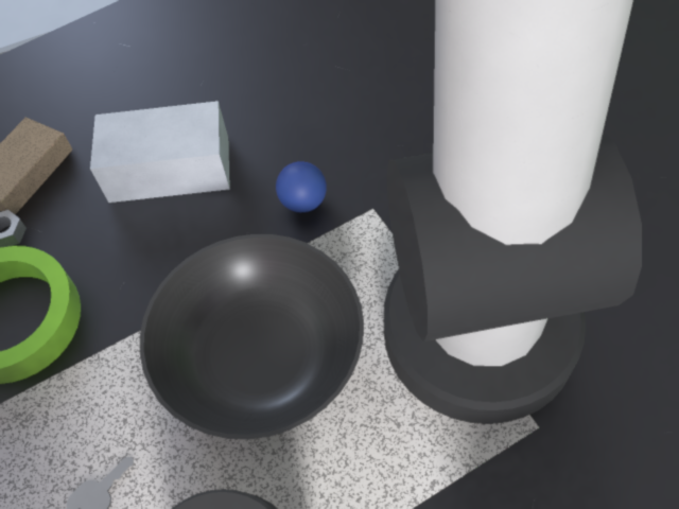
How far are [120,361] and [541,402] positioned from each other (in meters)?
0.296

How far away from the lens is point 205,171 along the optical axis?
0.601 meters

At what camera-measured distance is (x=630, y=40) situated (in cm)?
68.6

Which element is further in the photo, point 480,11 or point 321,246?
point 321,246

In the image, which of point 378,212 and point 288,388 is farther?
point 378,212

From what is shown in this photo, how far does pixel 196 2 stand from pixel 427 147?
288 mm

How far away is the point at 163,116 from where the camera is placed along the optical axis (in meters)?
0.609

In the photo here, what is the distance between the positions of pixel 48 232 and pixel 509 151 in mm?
419

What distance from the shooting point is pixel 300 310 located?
55.4cm

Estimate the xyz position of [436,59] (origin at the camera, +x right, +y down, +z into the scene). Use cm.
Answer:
(4.3, -8.6, 33.6)

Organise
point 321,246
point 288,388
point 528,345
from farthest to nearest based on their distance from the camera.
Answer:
point 321,246 > point 288,388 > point 528,345

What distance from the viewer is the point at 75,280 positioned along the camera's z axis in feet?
1.924

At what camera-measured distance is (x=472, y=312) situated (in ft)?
1.287

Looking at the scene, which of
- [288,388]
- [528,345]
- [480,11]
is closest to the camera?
[480,11]

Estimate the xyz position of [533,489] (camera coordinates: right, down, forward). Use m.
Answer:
(0.125, 0.151, 0.486)

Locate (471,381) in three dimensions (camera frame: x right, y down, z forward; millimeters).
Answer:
(85, 82, 488)

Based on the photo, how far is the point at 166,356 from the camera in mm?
522

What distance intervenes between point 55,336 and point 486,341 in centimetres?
30.3

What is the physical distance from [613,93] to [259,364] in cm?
38.5

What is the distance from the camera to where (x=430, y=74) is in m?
0.678

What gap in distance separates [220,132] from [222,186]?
0.045 m

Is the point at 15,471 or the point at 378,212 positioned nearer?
the point at 15,471

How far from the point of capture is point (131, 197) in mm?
621
